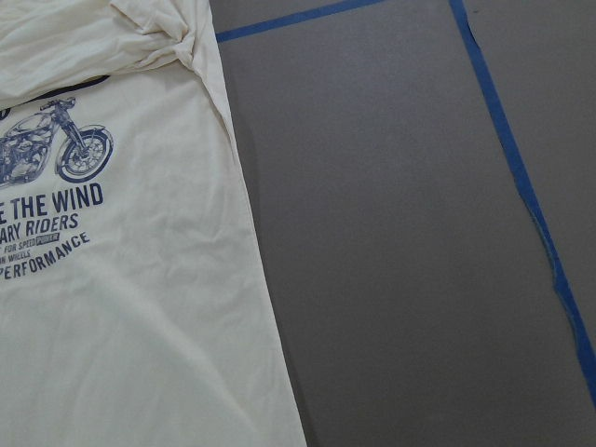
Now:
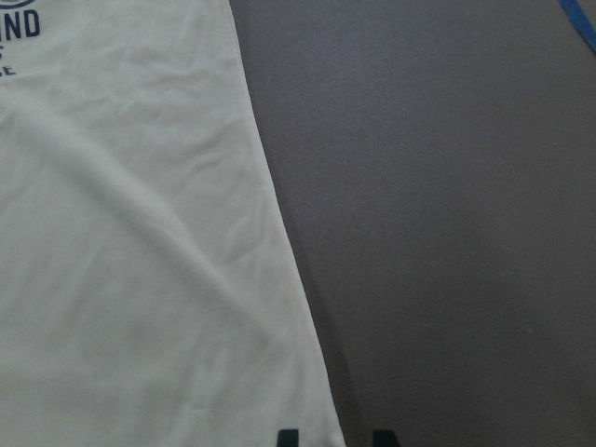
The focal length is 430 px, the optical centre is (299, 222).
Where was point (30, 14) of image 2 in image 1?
[94, 187]
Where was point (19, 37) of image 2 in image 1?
[88, 205]
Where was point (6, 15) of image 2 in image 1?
[77, 188]
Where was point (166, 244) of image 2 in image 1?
[206, 388]
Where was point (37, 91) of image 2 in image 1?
[107, 257]
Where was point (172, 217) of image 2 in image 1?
[209, 366]
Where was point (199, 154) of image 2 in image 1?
[226, 313]
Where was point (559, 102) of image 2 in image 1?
[497, 270]
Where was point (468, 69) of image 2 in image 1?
[429, 238]
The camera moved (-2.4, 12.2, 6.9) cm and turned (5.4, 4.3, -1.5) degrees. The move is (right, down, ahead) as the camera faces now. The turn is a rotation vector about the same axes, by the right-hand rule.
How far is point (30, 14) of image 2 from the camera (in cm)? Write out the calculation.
Match in image 1: (94, 187)
Lens distortion: small
Without the rotation = (94, 187) rotated by (-5.4, -4.3, 1.5) degrees = (54, 221)
Disparity in y = 221 - 14 = 207 px
Pixels from centre = 221 - 222 = -1 px
Depth = (focal length * move down - pixels from centre * move ahead) / disparity = (430 * 12.2 - (-1) * 6.9) / 207 = (5246 - (-6.9)) / 207 = 5252.9 / 207 = 25.4 cm
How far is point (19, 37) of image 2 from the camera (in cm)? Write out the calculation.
Match in image 1: (88, 205)
Lens distortion: small
Without the rotation = (88, 205) rotated by (-5.4, -4.3, 1.5) degrees = (46, 240)
Disparity in y = 240 - 37 = 203 px
Pixels from centre = 240 - 222 = 18 px
Depth = (focal length * move down - pixels from centre * move ahead) / disparity = (430 * 12.2 - 18 * 6.9) / 203 = (5246 - 124.2) / 203 = 5121.8 / 203 = 25.2 cm
